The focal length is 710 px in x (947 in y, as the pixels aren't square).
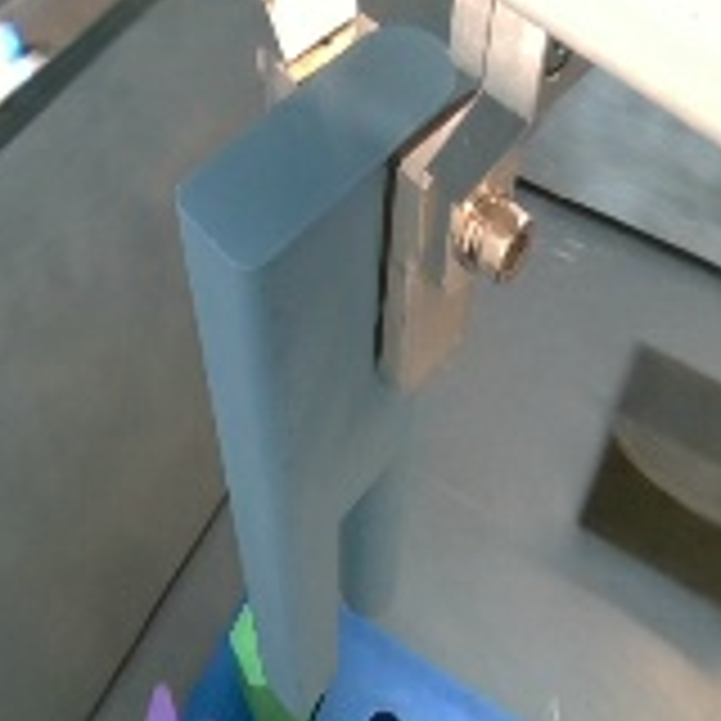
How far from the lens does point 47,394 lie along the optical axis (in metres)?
0.395

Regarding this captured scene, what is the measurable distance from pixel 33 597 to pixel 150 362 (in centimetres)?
12.7

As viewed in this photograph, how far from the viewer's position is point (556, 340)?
1.818ft

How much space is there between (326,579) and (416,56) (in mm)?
108

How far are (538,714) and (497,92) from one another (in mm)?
359

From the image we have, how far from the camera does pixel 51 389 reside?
0.397m

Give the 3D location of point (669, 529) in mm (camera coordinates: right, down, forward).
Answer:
(187, 77, 431)

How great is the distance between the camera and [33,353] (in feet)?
1.289

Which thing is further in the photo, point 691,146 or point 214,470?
point 691,146

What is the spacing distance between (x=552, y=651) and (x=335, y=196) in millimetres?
366

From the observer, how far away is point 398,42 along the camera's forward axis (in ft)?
0.441

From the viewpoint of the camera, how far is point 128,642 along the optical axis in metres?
0.409

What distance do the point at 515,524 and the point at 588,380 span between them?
0.379ft

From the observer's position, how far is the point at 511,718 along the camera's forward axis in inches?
13.88

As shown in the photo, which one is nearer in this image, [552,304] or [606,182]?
[552,304]

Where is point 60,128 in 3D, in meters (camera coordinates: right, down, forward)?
(-0.179, -0.103, 0.420)

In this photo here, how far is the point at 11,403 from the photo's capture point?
0.381 m

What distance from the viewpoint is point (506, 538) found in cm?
46.4

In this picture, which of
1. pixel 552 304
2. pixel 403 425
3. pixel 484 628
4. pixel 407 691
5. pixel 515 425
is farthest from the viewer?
pixel 552 304

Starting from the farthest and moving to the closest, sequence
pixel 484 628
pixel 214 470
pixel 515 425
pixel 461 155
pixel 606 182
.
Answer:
pixel 606 182, pixel 515 425, pixel 214 470, pixel 484 628, pixel 461 155

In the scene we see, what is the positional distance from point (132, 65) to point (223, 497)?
0.713 feet

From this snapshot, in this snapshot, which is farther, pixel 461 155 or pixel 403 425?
pixel 403 425

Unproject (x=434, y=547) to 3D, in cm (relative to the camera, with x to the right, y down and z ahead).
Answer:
(4.8, 9.2, 45.9)
